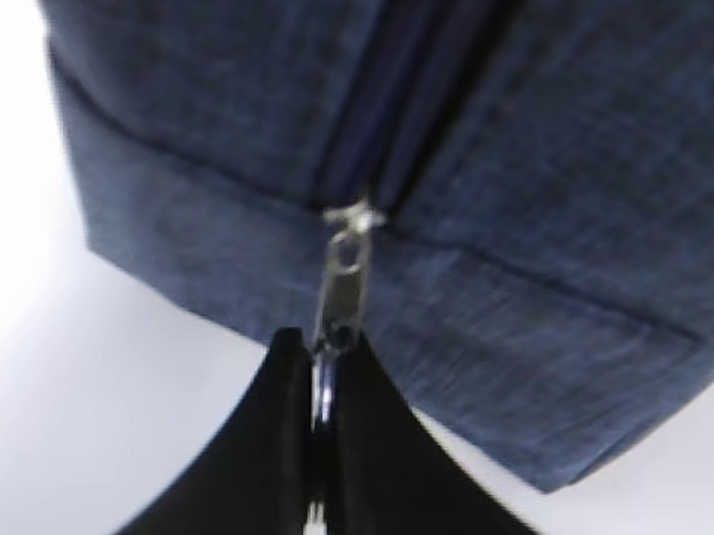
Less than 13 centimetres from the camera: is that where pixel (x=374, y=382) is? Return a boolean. True
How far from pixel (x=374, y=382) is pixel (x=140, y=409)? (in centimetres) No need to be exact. 10 centimetres.
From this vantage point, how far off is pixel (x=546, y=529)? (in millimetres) 170 millimetres.
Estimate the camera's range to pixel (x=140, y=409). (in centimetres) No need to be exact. 18 centimetres.
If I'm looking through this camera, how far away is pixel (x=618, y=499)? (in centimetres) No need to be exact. 17 centimetres.
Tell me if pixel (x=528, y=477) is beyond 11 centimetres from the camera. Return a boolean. True
